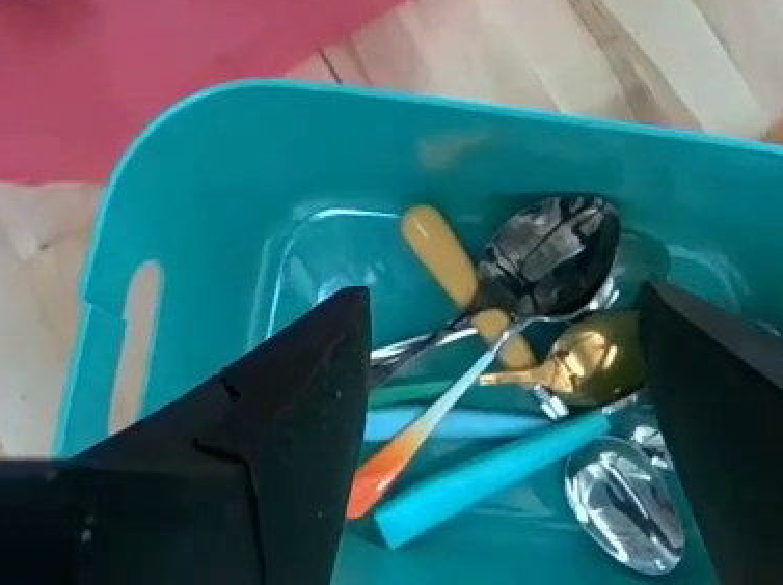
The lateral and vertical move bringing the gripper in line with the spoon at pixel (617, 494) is 6.0 cm right and 16.5 cm down.
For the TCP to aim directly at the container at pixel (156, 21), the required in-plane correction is 16.0 cm left and 2.4 cm up.
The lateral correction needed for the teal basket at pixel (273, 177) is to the left.
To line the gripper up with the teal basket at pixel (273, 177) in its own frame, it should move 8.6 cm left and 3.1 cm down.
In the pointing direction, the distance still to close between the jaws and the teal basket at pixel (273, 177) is 17.1 cm.
